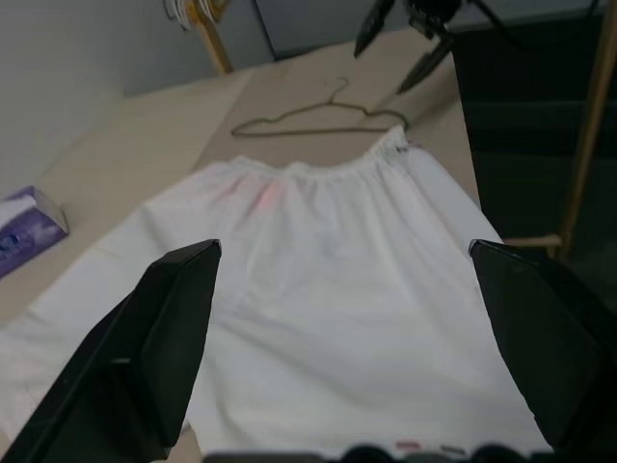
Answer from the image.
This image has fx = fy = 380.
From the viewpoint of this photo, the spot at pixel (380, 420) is 228 millimetres away.
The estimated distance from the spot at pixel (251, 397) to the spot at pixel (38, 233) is 412 millimetres.
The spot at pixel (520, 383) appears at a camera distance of 82 millimetres.
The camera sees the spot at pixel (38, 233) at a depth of 490 millimetres.
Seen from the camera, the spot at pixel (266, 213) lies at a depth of 397 millimetres.
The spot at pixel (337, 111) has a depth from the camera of 545 millimetres.
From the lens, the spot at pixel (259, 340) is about 285 millimetres away.
